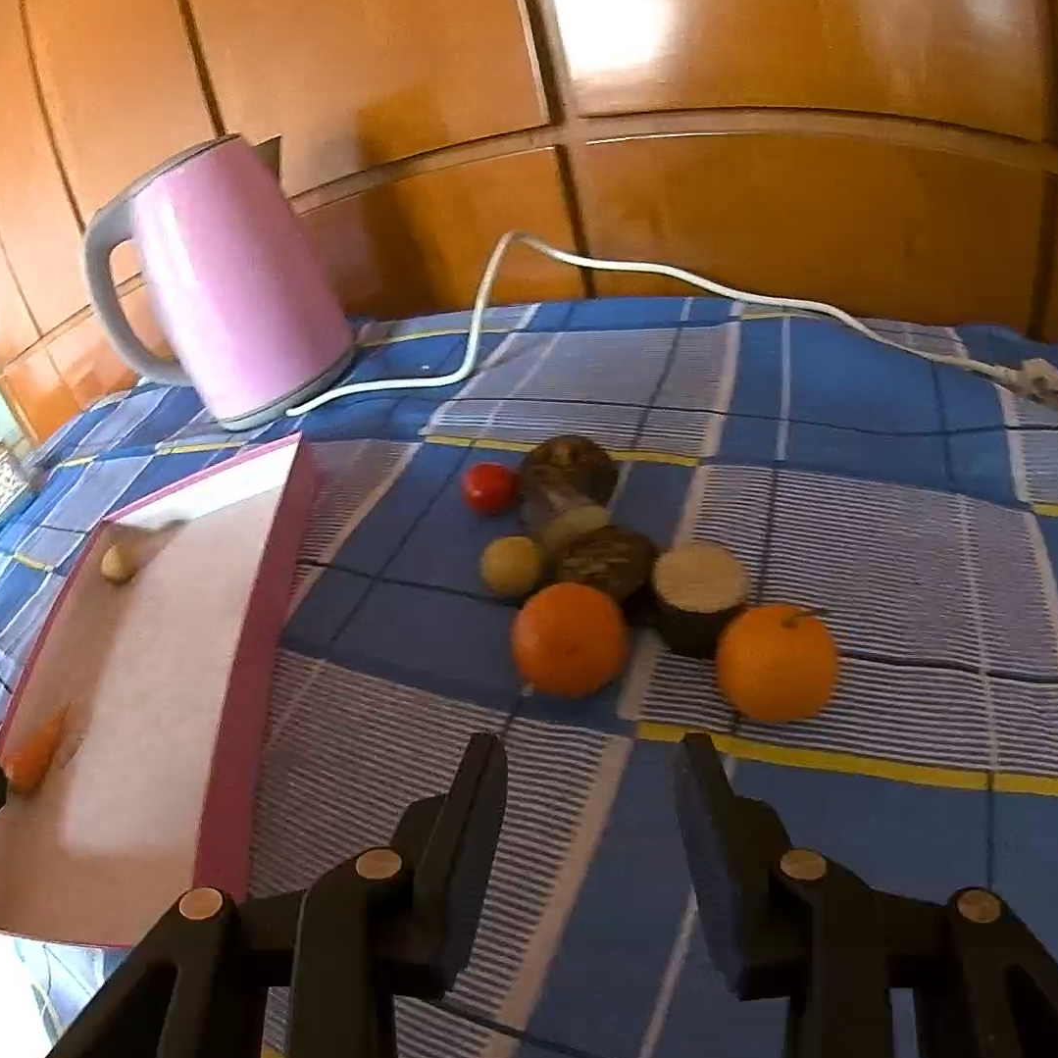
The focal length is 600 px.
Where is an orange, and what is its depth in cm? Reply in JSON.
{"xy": [566, 636], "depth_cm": 19.6}
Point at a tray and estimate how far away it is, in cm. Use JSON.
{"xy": [158, 667], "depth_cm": 25.3}
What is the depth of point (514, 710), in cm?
21.5
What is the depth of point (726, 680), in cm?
19.2
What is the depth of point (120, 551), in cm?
30.6
